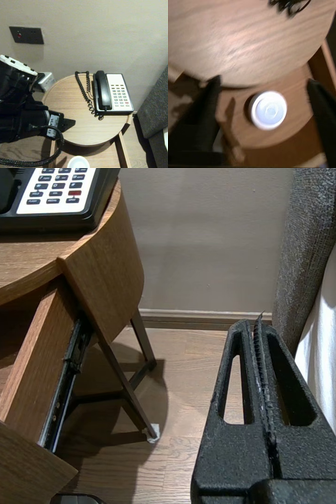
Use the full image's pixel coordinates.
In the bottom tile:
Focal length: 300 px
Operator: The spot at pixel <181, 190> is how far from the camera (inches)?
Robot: Close to 26.7in.
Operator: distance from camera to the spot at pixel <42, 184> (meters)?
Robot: I'd estimate 0.385m.
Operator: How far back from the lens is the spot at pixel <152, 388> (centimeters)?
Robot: The depth is 96.6cm.
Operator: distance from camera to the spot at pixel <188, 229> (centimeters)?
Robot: 75.6cm, roughly.
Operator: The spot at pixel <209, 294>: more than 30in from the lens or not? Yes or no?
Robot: yes
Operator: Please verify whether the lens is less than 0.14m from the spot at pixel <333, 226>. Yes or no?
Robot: no
